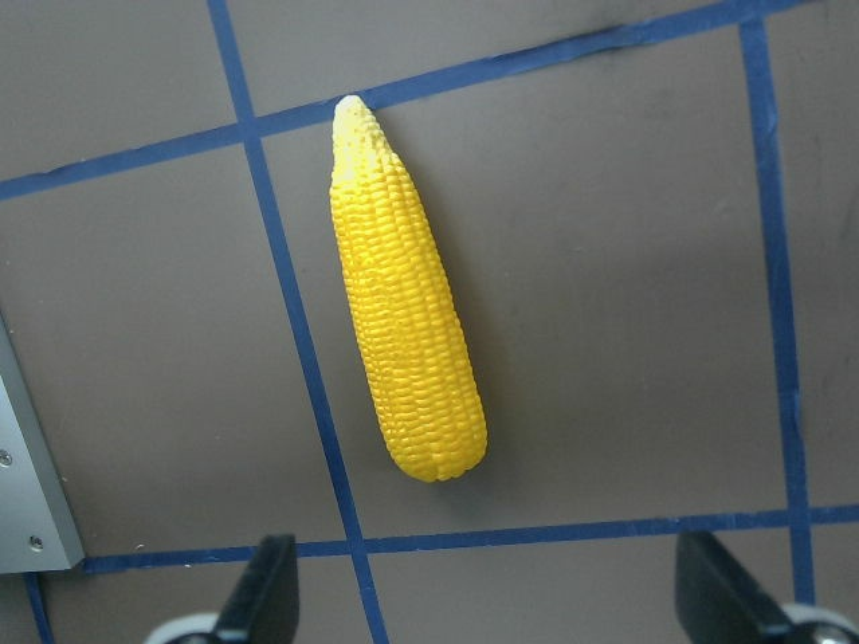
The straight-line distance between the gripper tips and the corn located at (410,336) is 132 millimetres.
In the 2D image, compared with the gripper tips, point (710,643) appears lower.
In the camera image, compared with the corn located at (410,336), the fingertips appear lower.
